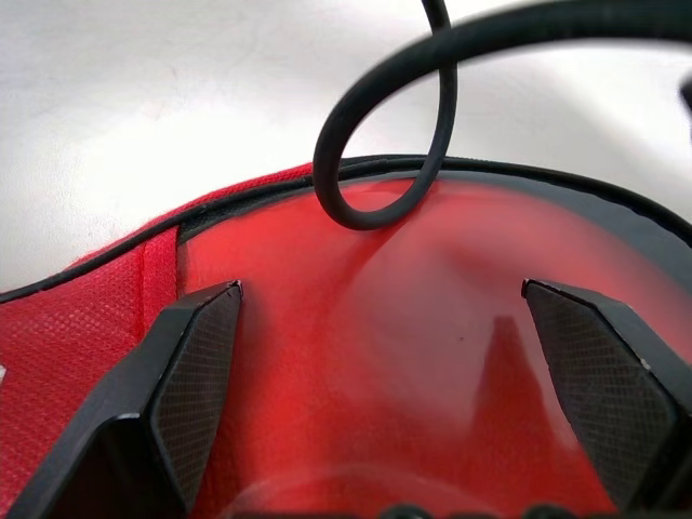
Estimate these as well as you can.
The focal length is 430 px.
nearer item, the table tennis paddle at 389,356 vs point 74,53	table tennis paddle at 389,356
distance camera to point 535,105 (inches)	7.3
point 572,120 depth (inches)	7.2
